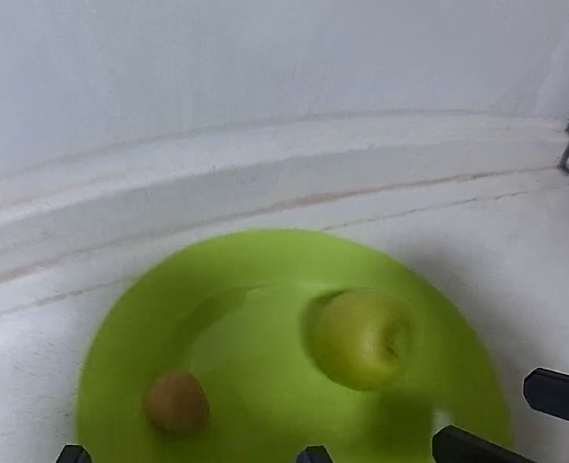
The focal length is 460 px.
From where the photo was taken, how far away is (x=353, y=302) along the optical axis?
223 millimetres

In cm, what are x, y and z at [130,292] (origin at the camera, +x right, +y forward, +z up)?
(-8.1, 23.4, -3.1)

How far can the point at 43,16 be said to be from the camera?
0.188 meters

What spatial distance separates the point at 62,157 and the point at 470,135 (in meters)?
0.332

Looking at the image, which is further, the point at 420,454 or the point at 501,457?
the point at 420,454

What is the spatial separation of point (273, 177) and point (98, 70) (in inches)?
5.38

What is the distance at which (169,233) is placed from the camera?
0.987ft

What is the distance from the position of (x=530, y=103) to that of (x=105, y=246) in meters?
0.421

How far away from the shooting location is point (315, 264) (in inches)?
10.92

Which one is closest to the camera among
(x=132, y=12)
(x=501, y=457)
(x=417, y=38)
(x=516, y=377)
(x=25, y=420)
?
(x=501, y=457)

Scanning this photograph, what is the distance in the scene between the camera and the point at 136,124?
25.7 centimetres

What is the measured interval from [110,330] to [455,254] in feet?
0.821

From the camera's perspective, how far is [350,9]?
270 millimetres

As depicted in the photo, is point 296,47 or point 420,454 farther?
point 296,47

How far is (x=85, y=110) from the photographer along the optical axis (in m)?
0.234

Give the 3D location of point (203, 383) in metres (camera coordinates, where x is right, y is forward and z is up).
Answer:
(-0.040, 0.218, -0.075)

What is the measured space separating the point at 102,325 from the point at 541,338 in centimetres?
29.0

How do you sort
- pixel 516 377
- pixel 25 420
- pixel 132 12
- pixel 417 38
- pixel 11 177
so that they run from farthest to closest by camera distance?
pixel 417 38 → pixel 516 377 → pixel 11 177 → pixel 132 12 → pixel 25 420

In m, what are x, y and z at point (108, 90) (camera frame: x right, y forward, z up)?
(-0.091, 0.234, 0.081)

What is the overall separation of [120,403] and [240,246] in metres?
0.116

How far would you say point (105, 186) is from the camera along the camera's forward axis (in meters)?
0.261

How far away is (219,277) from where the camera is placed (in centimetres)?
25.9

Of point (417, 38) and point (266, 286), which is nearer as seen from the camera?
point (266, 286)
